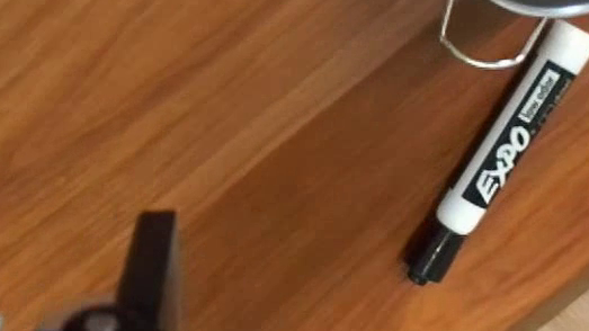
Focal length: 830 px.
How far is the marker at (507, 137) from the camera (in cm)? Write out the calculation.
True span ≈ 12.1 cm
Edges: (413, 282), (579, 28)
Span in the image = √((579 - 413)² + (282 - 28)²) = 303 px
Depth = focal length × true span / span in the image = 830 × 12.1 / 303 = 33.1 cm
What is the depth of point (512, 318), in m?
0.376
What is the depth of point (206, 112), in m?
0.307
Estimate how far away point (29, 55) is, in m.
0.286
